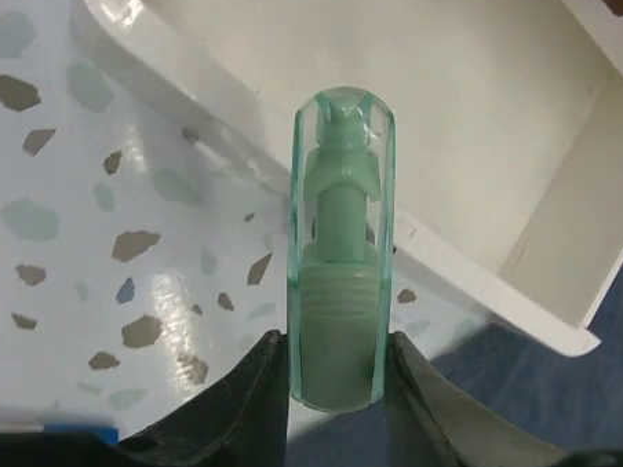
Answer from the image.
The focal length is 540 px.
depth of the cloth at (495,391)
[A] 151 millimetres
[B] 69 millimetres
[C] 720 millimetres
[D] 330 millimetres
[D] 330 millimetres
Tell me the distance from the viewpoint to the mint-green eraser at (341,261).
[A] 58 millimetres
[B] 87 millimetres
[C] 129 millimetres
[C] 129 millimetres
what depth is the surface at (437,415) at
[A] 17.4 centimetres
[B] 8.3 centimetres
[B] 8.3 centimetres
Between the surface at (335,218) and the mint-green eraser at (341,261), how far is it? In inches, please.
0.4 inches.
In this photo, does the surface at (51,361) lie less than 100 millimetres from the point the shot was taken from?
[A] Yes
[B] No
[B] No
